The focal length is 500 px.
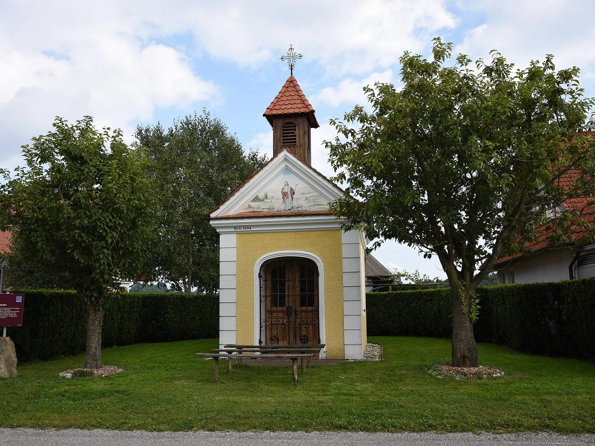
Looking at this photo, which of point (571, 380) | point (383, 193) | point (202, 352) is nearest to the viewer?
point (571, 380)

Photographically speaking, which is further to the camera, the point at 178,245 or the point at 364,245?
the point at 178,245

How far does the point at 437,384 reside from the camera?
912cm

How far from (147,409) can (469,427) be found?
181 inches

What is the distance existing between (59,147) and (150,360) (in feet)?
20.6

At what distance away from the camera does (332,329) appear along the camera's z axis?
43.0 feet

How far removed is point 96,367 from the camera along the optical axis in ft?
37.5

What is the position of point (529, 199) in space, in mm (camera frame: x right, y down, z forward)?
(4860, -486, 10538)

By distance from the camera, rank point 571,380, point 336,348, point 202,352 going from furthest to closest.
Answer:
point 202,352 → point 336,348 → point 571,380

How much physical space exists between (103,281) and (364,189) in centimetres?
632

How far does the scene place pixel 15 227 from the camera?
11.2 metres

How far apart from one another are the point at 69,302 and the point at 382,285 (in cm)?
1979

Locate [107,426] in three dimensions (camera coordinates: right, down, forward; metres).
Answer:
(-2.59, 2.77, 6.71)

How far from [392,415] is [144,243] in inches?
307

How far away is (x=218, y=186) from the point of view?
27069 mm

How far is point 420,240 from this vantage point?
35.9 ft

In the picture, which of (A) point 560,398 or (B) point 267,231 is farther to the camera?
(B) point 267,231

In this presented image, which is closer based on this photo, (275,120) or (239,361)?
(239,361)

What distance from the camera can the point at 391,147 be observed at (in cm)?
1032

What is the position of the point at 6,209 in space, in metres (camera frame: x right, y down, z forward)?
(-6.38, -0.29, 10.79)

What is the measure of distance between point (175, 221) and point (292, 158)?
1167 cm

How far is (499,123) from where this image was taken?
33.5ft

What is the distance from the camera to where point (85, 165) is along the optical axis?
11.3 meters
